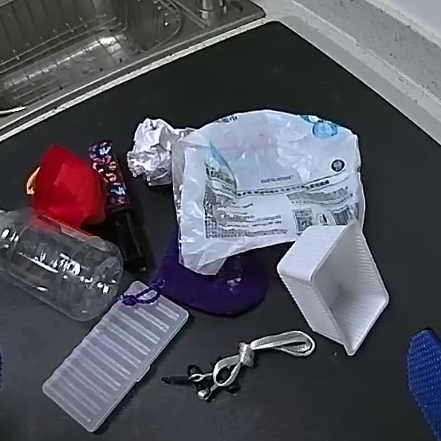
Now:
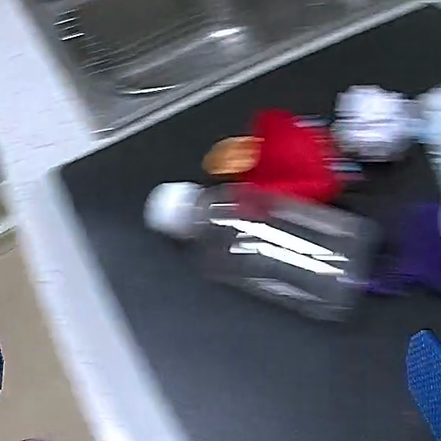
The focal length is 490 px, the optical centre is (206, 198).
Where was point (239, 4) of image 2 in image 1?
[117, 15]
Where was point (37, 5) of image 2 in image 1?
out of view
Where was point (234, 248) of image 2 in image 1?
[17, 262]
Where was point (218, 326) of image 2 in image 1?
[8, 317]
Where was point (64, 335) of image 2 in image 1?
out of view
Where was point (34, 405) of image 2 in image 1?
out of view
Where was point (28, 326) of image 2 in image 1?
out of view
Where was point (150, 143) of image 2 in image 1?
out of view
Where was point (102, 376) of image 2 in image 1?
out of view
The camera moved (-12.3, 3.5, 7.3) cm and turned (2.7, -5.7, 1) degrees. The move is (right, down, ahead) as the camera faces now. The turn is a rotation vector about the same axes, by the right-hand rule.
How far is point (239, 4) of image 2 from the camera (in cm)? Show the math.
Match in image 1: (117, 15)
Lens distortion: too large to triangulate
Estimated depth ≈ 70.9 cm
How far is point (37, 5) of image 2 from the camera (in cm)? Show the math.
Match in image 1: out of view, so can't triangulate
Estimated depth ≈ 66.6 cm
